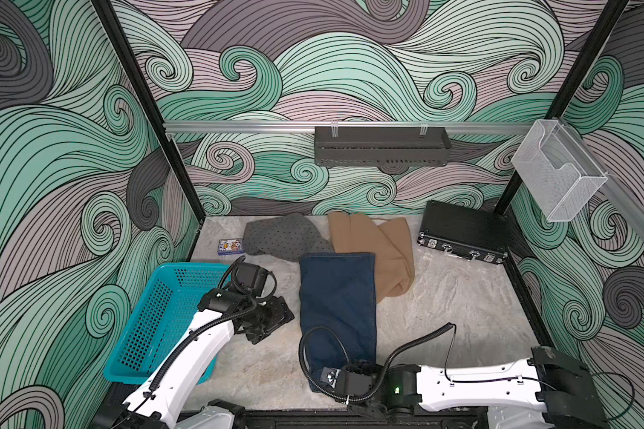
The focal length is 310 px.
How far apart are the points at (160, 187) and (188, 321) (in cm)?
43.9
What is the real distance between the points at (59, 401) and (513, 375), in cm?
85.4
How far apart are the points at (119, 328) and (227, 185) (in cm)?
58.9
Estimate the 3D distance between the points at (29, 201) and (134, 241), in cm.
31.3
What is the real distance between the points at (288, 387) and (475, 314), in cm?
60.2
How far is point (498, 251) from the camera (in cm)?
104.9
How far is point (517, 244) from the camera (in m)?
1.15
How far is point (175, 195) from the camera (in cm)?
109.4
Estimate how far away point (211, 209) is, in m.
1.26
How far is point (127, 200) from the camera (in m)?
0.84
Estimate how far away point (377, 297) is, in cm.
98.9
